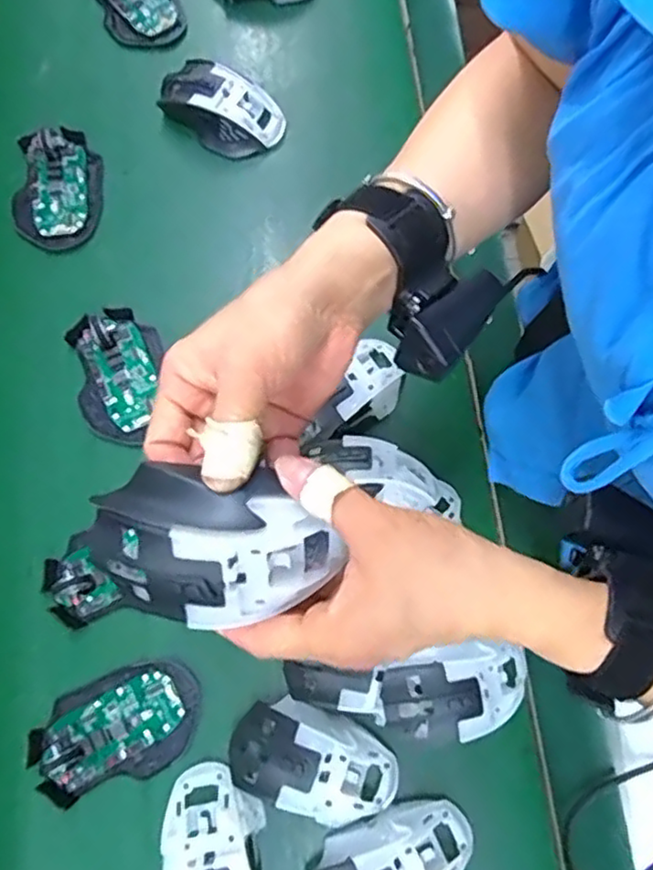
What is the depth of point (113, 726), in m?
0.458
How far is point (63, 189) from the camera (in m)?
0.571
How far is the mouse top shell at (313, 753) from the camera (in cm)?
45.9
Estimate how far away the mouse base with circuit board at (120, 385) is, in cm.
54.1
